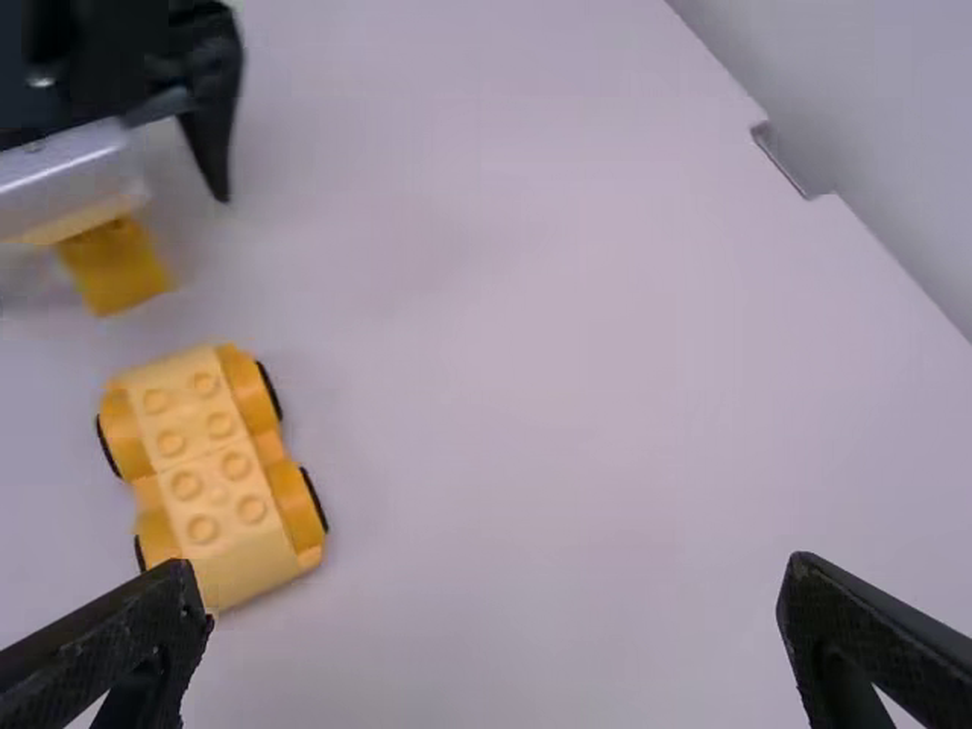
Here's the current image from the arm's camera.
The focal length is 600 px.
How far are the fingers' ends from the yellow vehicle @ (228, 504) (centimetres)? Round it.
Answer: Approximately 13cm.
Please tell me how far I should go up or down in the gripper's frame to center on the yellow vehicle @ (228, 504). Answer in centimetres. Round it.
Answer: Down by 5cm.
